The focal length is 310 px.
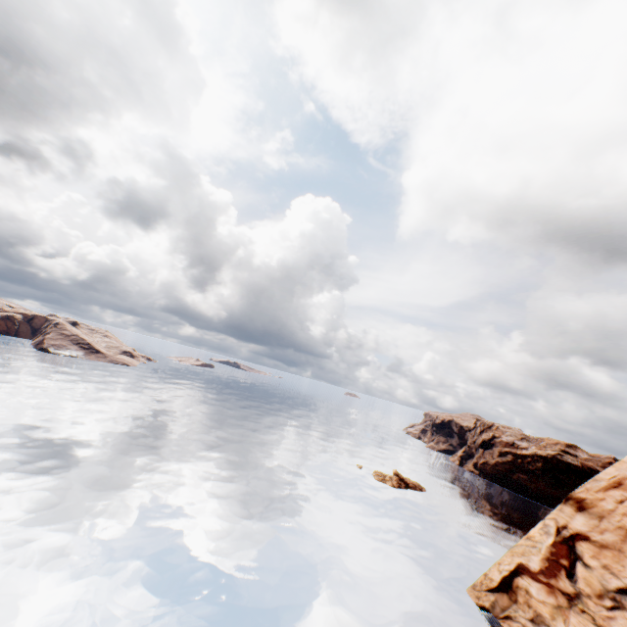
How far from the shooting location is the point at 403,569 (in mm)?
31766

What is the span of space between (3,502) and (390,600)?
33.4 m

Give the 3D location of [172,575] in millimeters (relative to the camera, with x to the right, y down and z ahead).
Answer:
(-10321, 19240, 23016)

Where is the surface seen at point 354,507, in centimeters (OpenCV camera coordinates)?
(567, 2710, 4369)

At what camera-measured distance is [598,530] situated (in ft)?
105

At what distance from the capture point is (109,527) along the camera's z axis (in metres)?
26.3

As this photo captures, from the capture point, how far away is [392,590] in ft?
92.1

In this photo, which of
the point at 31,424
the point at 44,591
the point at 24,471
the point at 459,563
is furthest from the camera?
the point at 31,424

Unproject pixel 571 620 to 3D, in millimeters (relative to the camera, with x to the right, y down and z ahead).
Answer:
(22001, 26176, 26719)

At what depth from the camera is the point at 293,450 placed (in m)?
64.4

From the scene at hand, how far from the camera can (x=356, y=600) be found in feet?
84.0

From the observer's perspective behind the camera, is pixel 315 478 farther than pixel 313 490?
Yes

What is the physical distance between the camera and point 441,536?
138 feet

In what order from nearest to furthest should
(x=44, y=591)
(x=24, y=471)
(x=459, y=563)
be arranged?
(x=44, y=591) < (x=24, y=471) < (x=459, y=563)

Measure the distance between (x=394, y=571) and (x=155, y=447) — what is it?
116 feet

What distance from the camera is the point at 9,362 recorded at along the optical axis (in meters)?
73.8

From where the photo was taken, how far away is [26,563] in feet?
68.0

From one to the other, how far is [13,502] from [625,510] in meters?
56.8

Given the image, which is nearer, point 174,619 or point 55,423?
point 174,619

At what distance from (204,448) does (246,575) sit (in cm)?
2935

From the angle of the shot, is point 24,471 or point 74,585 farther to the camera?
point 24,471

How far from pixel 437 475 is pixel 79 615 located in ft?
247

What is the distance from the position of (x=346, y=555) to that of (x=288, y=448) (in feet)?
114
